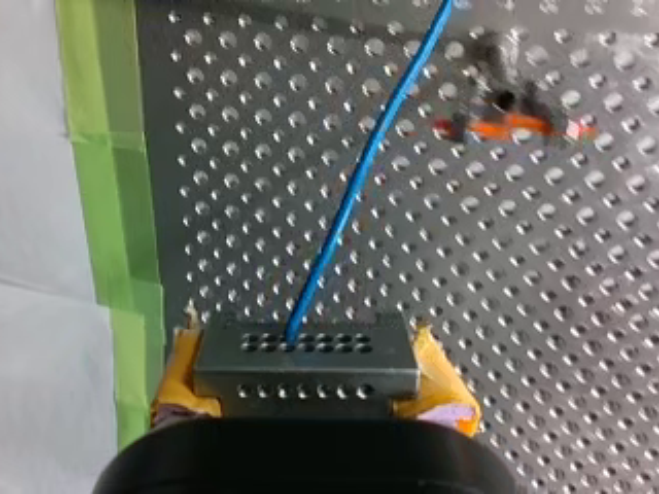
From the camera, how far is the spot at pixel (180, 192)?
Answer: The spot at pixel (180, 192) appears at a camera distance of 0.382 metres.
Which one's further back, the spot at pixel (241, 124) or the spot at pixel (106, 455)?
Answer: Comparing the spot at pixel (241, 124) with the spot at pixel (106, 455), the object at greater depth is the spot at pixel (106, 455).
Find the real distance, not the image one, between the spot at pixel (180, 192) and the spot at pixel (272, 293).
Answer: The Euclidean distance from the spot at pixel (180, 192) to the spot at pixel (272, 293) measures 0.087 metres.
